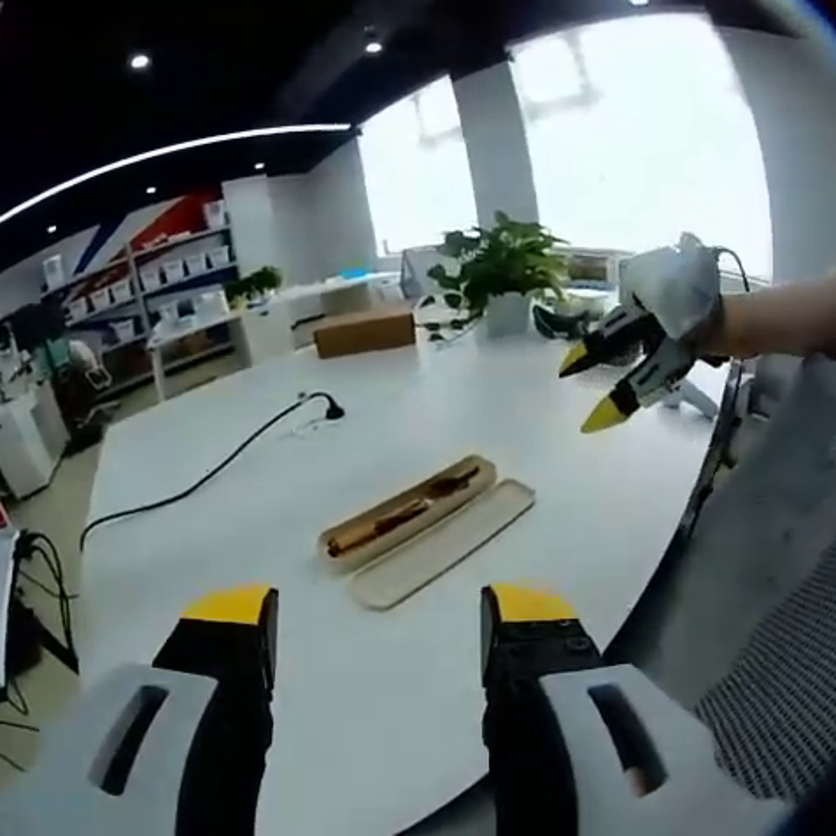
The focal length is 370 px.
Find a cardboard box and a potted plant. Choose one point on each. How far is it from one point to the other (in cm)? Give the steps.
Cardboard box: pixel (379, 328), depth: about 106.7 cm
Potted plant: pixel (507, 262), depth: about 93.9 cm
Difference in the image plane: about 40.2 cm
Depth difference = 106.7 - 93.9 = 12.8 cm
Distance = sqrt(difference in the image plane^2 + depth difference^2) = sqrt(40.2^2 + 12.8^2) = 42.2 cm
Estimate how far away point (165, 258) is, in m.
4.44
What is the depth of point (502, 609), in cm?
9.0
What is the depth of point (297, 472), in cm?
56.4
